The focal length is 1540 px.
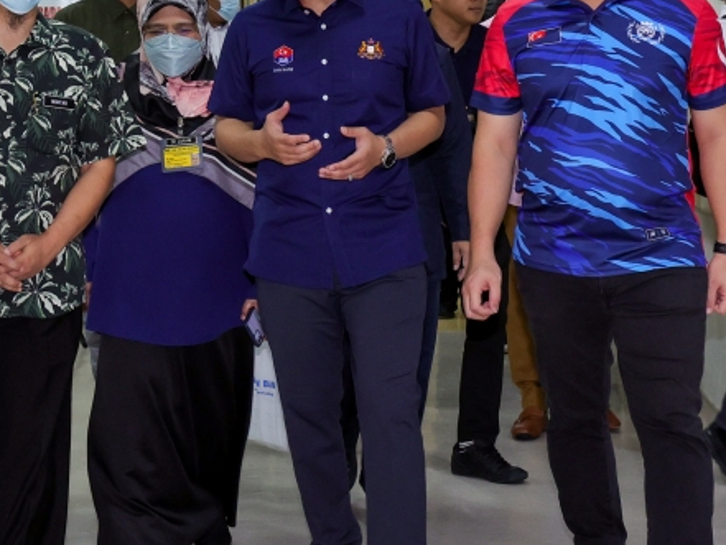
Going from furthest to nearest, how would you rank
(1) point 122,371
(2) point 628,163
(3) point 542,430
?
(3) point 542,430
(1) point 122,371
(2) point 628,163

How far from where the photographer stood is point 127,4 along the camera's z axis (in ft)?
16.3

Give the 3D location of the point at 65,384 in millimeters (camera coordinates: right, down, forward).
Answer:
(-654, 245, 3363)

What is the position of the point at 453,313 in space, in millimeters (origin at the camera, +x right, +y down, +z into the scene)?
(306, 139, 5243)

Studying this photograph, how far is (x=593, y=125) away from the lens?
10.4 feet

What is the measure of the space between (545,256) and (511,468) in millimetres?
1792

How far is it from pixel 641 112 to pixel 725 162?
23 cm

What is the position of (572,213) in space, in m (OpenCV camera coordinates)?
(0.43, -0.12, 3.21)

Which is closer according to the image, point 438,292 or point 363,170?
point 363,170

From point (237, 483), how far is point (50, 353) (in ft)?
3.01

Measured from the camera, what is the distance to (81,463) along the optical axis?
17.2 ft

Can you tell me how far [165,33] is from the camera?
3639 mm

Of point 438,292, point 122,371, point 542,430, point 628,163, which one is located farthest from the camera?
point 542,430

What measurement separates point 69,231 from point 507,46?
102 centimetres

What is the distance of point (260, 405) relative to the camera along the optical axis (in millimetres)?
4578

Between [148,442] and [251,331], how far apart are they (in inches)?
15.6

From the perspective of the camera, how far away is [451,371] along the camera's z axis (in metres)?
6.99

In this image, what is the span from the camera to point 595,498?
3.47 metres

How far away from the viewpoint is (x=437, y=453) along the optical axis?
17.6 ft

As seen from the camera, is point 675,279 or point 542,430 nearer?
point 675,279

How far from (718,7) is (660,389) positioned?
2448 millimetres

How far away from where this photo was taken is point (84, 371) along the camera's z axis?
23.1 feet

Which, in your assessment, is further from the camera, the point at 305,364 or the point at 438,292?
the point at 438,292
